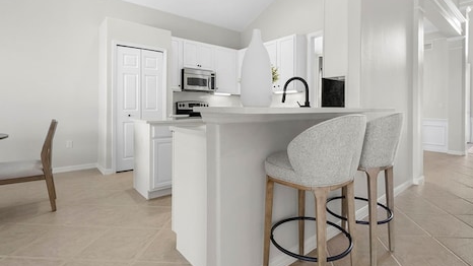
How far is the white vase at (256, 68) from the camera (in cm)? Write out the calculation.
Endpoints: (256, 29), (256, 107)
True size ≈ 37.8 cm
Size in the image = 107 − 29 = 78 px
Focal length ≈ 250 px
Distance = focal length × true size / size in the image = 250 × 37.8 / 78 = 121.2 cm
